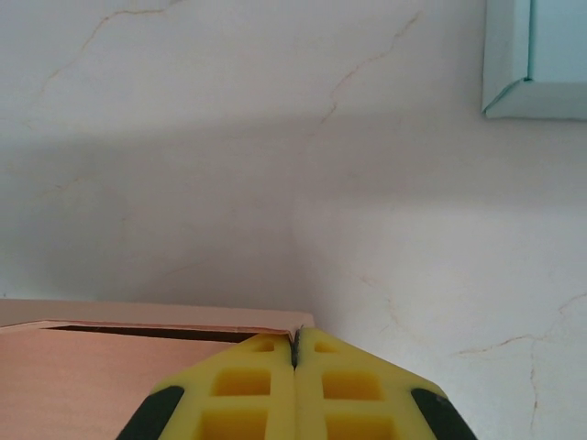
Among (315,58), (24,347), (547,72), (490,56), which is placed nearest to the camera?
(24,347)

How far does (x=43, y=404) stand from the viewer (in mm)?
127

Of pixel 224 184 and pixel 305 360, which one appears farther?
pixel 224 184

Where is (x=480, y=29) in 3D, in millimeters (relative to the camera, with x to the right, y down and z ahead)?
(101, -102, 191)

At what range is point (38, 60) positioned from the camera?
0.24 metres

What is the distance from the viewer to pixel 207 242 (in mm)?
214

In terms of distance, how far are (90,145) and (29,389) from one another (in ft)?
0.50

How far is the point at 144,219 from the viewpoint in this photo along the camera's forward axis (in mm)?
221

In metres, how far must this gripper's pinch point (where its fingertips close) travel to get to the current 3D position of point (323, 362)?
0.02

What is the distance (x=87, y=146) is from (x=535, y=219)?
0.26 meters

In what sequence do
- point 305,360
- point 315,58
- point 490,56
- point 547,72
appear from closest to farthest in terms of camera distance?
point 305,360 → point 547,72 → point 490,56 → point 315,58

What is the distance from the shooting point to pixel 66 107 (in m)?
0.23

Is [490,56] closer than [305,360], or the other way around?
[305,360]

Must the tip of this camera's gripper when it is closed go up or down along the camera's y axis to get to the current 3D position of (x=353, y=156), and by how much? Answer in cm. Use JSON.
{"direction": "up", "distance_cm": 6.9}

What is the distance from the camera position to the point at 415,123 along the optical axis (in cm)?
19.6

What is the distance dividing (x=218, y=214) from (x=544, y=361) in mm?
191

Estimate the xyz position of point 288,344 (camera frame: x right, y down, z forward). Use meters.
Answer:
(-0.001, 0.028, 0.082)

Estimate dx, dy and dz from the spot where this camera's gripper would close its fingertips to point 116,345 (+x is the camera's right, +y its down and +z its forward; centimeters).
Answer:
(-6.1, 0.9, 2.7)

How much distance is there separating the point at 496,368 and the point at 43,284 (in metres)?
0.28

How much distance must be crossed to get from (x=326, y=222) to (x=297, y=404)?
14.8 centimetres

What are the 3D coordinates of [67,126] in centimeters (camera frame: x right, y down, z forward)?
(-14.5, -6.0, 23.1)

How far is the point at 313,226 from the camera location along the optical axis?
0.669 ft

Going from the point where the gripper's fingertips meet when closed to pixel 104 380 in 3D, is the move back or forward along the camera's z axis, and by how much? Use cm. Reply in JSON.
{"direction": "forward", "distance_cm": 2.9}

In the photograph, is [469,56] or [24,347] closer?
[24,347]

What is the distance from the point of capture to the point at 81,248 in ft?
0.75

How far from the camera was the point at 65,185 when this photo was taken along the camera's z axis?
23.1cm

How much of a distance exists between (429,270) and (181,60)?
0.626 ft
